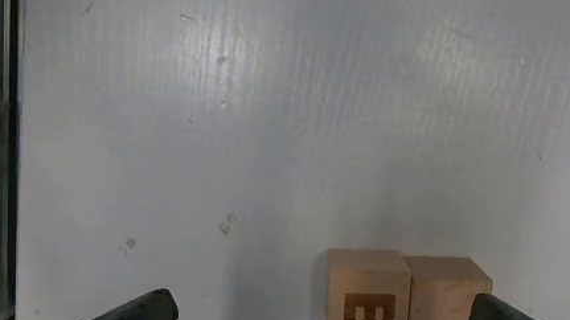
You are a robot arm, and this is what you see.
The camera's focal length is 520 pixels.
Which edge of the image, left or right, is the gripper closer to than the cube located at 447,284 is?
left
With the gripper at the image centre, which of its sides is more likely to bump the cube located at 447,284, left or right?
right
